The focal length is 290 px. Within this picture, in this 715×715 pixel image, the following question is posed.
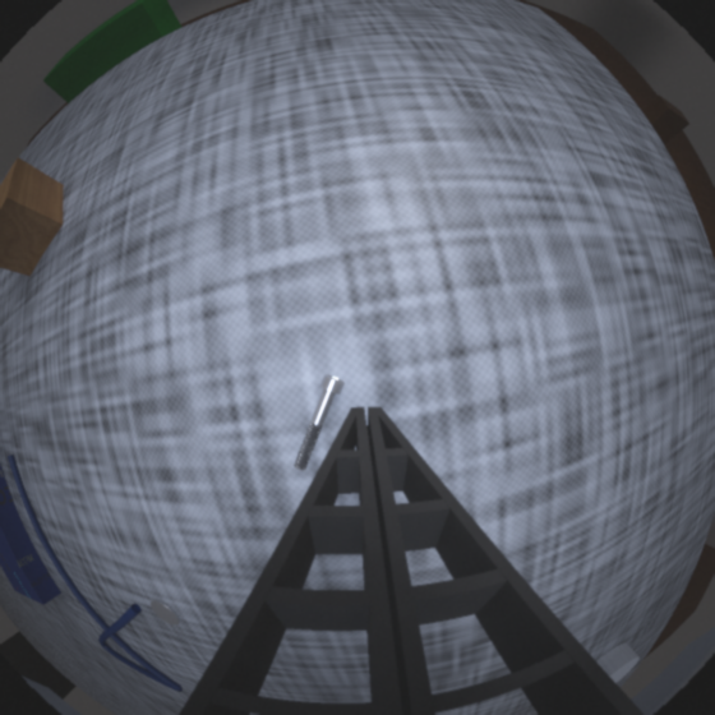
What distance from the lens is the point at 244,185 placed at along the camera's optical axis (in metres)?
0.088

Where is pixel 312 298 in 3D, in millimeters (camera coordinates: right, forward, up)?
(-14, 85, 18)

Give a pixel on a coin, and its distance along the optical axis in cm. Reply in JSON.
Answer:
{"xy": [165, 612], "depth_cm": 8.1}

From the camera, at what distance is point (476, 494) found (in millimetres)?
81

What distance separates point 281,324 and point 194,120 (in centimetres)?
12.0

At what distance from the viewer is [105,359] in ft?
0.289

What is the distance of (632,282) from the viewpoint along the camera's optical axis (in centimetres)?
8.1

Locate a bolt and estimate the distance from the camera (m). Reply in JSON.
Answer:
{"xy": [318, 419], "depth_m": 0.079}

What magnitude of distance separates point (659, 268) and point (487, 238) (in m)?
0.105

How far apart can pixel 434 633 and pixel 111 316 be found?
7.50 inches

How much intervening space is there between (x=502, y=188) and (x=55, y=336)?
0.710 ft

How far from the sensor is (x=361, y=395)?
84mm

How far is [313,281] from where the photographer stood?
0.085 metres

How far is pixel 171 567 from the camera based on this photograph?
3.30 inches

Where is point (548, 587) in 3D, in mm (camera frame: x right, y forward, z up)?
(84, 77, -101)

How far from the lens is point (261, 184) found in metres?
0.088
